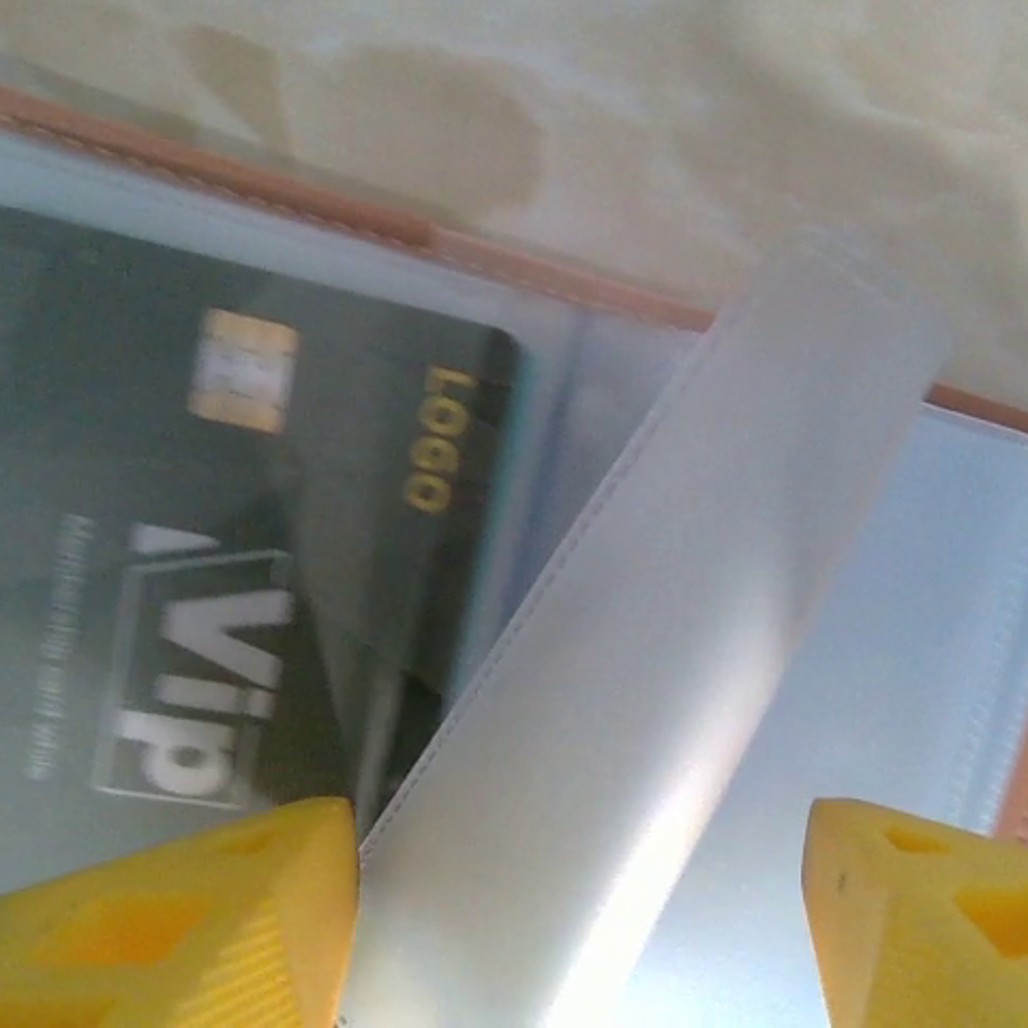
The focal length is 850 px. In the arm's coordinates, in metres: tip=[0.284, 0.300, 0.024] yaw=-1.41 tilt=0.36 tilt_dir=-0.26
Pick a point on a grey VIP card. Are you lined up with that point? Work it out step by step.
Grey VIP card: pixel (215, 480)
Where the gripper would land: (584, 841)
Offset right in the picture ≈ -0.038 m
Offset up in the picture ≈ 0.040 m
Picture right, in the arm's axes = (cos(yaw), sin(yaw)) = (cos(-1.41), sin(-1.41)) = (0.160, -0.987)
Picture up, in the arm's axes = (-sin(yaw), cos(yaw)) = (0.987, 0.160)
Move = offset right * picture right + offset up * picture up = -0.038 * (0.160, -0.987) + 0.040 * (0.987, 0.160) = (0.033, 0.044) m
Target = tip + move = (0.284, 0.300) + (0.033, 0.044) = (0.317, 0.344) m
Distance to move = sqrt(0.033^2 + 0.044^2) = 0.055 m
Lined up (within 0.02 m)? 0.055 >= 0.02, so no
